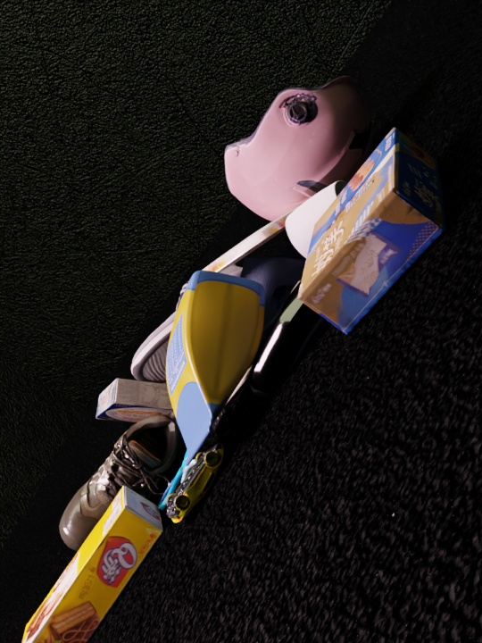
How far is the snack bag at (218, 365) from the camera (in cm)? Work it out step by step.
Opposite edges: (231, 275), (182, 464)
True span across the view ≈ 24.5 cm
Span in the image = √((231 - 182)² + (464 - 275)²) = 195 px
Focal length ≈ 820 px
Depth = focal length × true span / span in the image = 820 × 24.5 / 195 = 103.0 cm
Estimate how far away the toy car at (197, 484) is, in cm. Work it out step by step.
Opposite edges: (219, 444), (170, 521)
True span across the view ≈ 10.6 cm
Span in the image = √((219 - 170)² + (521 - 444)²) = 91 px
Depth = focal length × true span / span in the image = 820 × 10.6 / 91 = 95.5 cm
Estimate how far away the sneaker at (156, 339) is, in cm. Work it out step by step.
Opposite edges: (220, 268), (139, 380)
True span across the view ≈ 21.6 cm
Span in the image = √((220 - 139)² + (380 - 268)²) = 138 px
Depth = focal length × true span / span in the image = 820 × 21.6 / 138 = 128.3 cm
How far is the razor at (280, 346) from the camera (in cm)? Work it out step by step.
Opposite edges: (307, 307), (253, 393)
True span across the view ≈ 11.7 cm
Span in the image = √((307 - 253)² + (393 - 307)²) = 102 px
Depth = focal length × true span / span in the image = 820 × 11.7 / 102 = 94.1 cm
